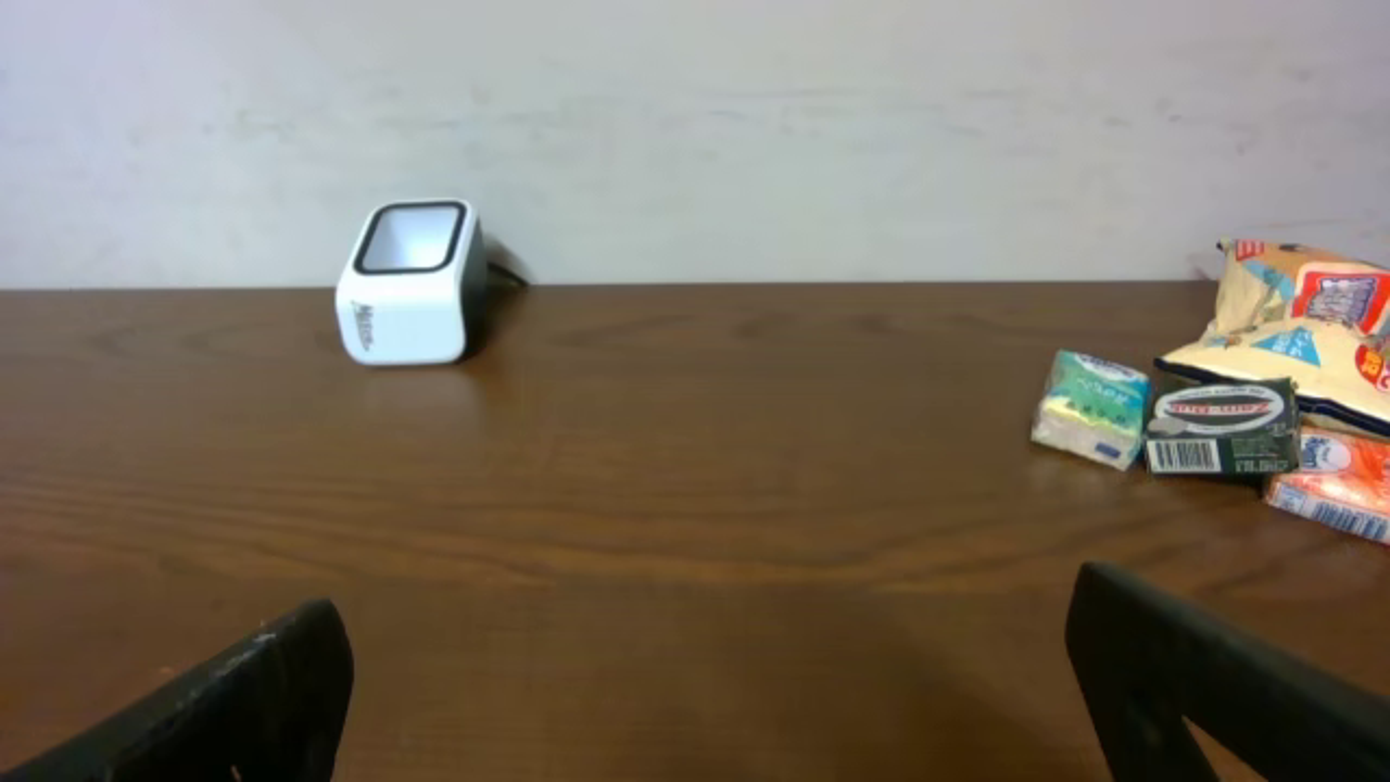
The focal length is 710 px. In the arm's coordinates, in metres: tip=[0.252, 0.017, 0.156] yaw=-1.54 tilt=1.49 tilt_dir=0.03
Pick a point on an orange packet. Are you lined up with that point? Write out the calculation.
Orange packet: pixel (1328, 483)
Where the gripper would land, going straight down: below the image
Error right in the image: about 0.301 m
Error up in the image: about 0.205 m
Image right, in the arm's axes = (cos(yaw), sin(yaw)) = (cos(-1.54), sin(-1.54)) = (0.031, -1.000)
Image up, in the arm's axes = (-sin(yaw), cos(yaw)) = (1.000, 0.031)
Move = error right * image right + error up * image up = 0.301 * (0.031, -1.000) + 0.205 * (1.000, 0.031) = (0.214, -0.295) m
Goal = tip + move = (0.252, 0.017) + (0.214, -0.295) = (0.466, -0.278) m
Length of the move = sqrt(0.214^2 + (-0.295)^2) = 0.364 m
Lined up (within 0.02 m)? 0.364 >= 0.02, so no
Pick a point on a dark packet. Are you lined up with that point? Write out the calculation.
Dark packet: pixel (1221, 426)
Where the gripper would land, going straight down: below the image
Error right in the image: about 0.266 m
Error up in the image: about 0.235 m
Image right, in the arm's axes = (cos(yaw), sin(yaw)) = (cos(-1.54), sin(-1.54)) = (0.031, -1.000)
Image up, in the arm's axes = (-sin(yaw), cos(yaw)) = (1.000, 0.031)
Move = error right * image right + error up * image up = 0.266 * (0.031, -1.000) + 0.235 * (1.000, 0.031) = (0.243, -0.259) m
Goal = tip + move = (0.252, 0.017) + (0.243, -0.259) = (0.495, -0.242) m
Length of the move = sqrt(0.243^2 + (-0.259)^2) = 0.355 m
Lined up (within 0.02 m)? 0.355 >= 0.02, so no
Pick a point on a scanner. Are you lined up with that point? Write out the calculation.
Scanner: pixel (409, 283)
Where the gripper would land, going straight down: below the image
Error right in the image: about -0.194 m
Error up in the image: about 0.389 m
Image right, in the arm's axes = (cos(yaw), sin(yaw)) = (cos(-1.54), sin(-1.54)) = (0.031, -1.000)
Image up, in the arm's axes = (-sin(yaw), cos(yaw)) = (1.000, 0.031)
Move = error right * image right + error up * image up = -0.194 * (0.031, -1.000) + 0.389 * (1.000, 0.031) = (0.383, 0.206) m
Goal = tip + move = (0.252, 0.017) + (0.383, 0.206) = (0.635, 0.223) m
Length of the move = sqrt(0.383^2 + 0.206^2) = 0.435 m
Lined up (within 0.02 m)? 0.435 >= 0.02, so no
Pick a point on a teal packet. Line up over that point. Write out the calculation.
Teal packet: pixel (1091, 409)
Where the gripper would land, going straight down: below the image
Error right in the image: about 0.216 m
Error up in the image: about 0.263 m
Image right, in the arm's axes = (cos(yaw), sin(yaw)) = (cos(-1.54), sin(-1.54)) = (0.031, -1.000)
Image up, in the arm's axes = (-sin(yaw), cos(yaw)) = (1.000, 0.031)
Move = error right * image right + error up * image up = 0.216 * (0.031, -1.000) + 0.263 * (1.000, 0.031) = (0.270, -0.208) m
Goal = tip + move = (0.252, 0.017) + (0.270, -0.208) = (0.522, -0.191) m
Length of the move = sqrt(0.270^2 + (-0.208)^2) = 0.341 m
Lined up before the move (within 0.02 m)? 0.341 >= 0.02, so no
